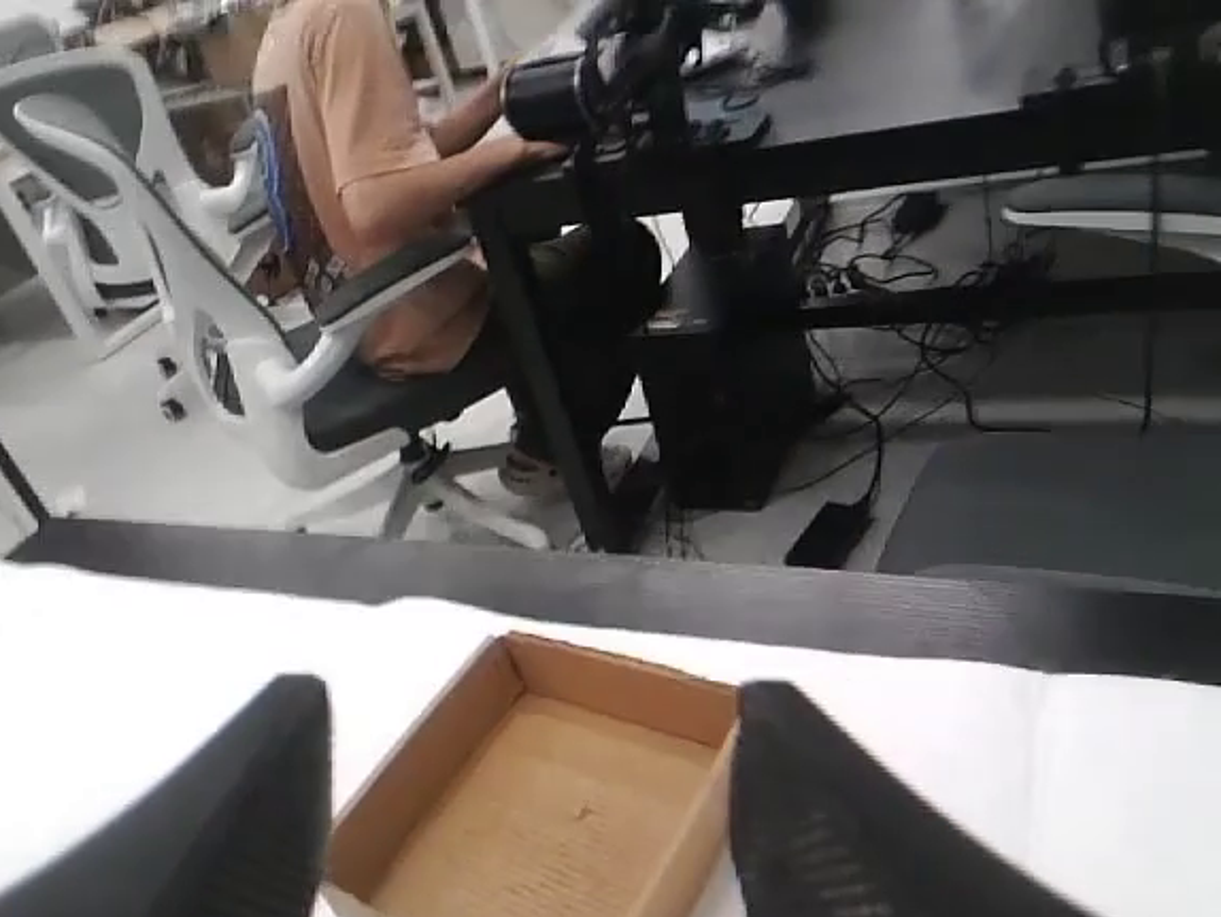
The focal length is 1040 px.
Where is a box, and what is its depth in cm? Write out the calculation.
Location: (532, 841)
Endpoints: (409, 733), (699, 891)
Size in pixels = √((699 - 409)² + (891 - 733)²) = 330 px
Physical size ≈ 15.7 cm
Distance from the camera = focal length × physical size / size in pixels = 1040 × 15.7 / 330 = 49.5 cm
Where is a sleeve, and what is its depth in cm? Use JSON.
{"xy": [362, 90], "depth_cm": 125.8}
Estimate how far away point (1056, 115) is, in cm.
109.1
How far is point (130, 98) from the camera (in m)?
2.390
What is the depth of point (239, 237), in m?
2.712
